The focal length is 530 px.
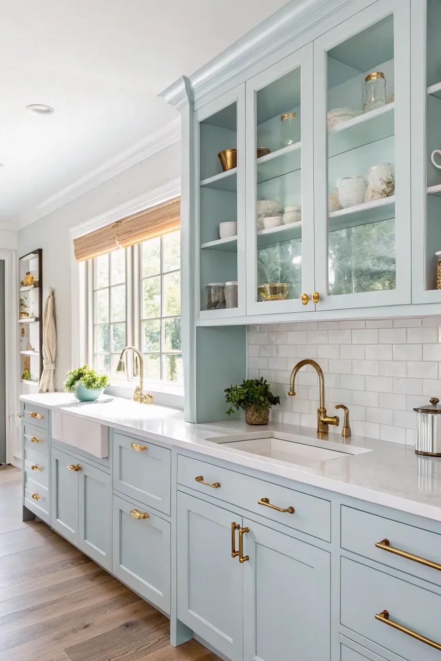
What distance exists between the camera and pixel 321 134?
6.51ft

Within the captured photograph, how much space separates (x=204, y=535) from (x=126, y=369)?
80.7 inches

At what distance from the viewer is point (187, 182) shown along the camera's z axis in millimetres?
2698

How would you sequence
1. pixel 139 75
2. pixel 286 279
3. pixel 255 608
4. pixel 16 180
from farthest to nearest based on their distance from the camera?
pixel 16 180, pixel 139 75, pixel 286 279, pixel 255 608

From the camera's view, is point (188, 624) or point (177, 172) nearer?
point (188, 624)

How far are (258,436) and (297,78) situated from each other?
1.52m

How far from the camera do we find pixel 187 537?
2179mm

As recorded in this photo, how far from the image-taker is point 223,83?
251 cm

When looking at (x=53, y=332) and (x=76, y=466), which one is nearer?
(x=76, y=466)

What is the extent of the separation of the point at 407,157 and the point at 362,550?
1.18 meters

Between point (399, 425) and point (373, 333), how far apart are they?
0.38 m

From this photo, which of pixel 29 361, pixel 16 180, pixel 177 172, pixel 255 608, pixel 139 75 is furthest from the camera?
pixel 29 361

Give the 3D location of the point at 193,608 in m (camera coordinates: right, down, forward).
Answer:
(-0.11, 1.13, 2.15)

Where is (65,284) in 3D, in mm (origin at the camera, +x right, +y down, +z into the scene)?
(-1361, -405, 4688)

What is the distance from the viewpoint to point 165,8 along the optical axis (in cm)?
209

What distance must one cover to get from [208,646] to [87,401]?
1848 mm

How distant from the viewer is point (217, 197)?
2694 millimetres

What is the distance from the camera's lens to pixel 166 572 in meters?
2.32

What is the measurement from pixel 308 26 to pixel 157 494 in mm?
2022

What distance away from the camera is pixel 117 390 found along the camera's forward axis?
3945 millimetres

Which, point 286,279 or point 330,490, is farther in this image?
point 286,279

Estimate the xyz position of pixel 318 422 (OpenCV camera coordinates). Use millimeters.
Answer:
(424, 398, 2282)

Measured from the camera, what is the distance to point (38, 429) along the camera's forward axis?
144 inches
